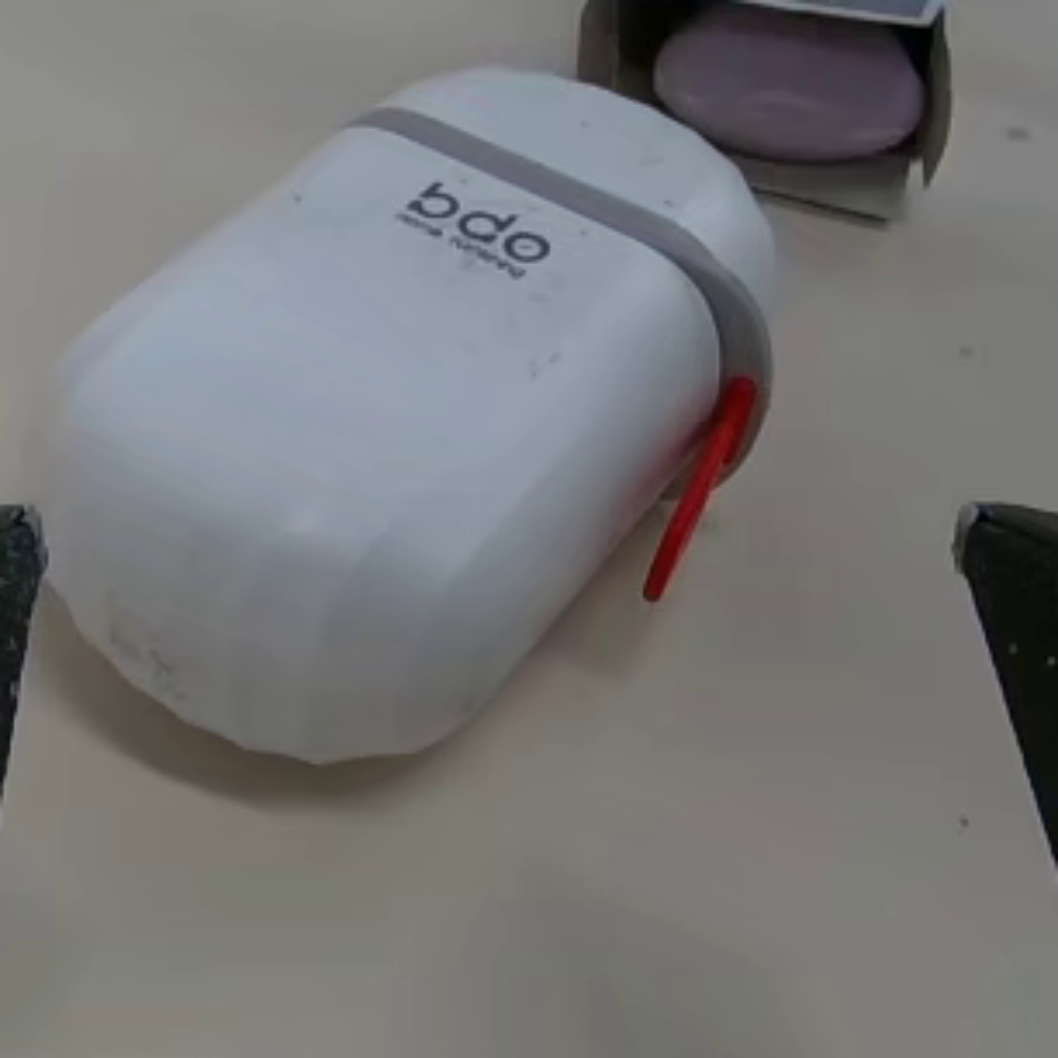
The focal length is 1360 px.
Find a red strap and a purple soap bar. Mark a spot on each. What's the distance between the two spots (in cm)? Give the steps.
Red strap: at (738, 406), depth ≈ 15.7 cm
Purple soap bar: at (776, 81), depth ≈ 22.3 cm
Gap in the image plane ≈ 6.2 cm
Depth gap = 22.3 − 15.7 = 6.6 cm
Distance = √(gap in the image plane² + depth gap²) = √(6.2² + 6.6²) = 9.1 cm
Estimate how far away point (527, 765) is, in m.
0.146
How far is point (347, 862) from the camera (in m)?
0.136
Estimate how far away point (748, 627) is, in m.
0.162
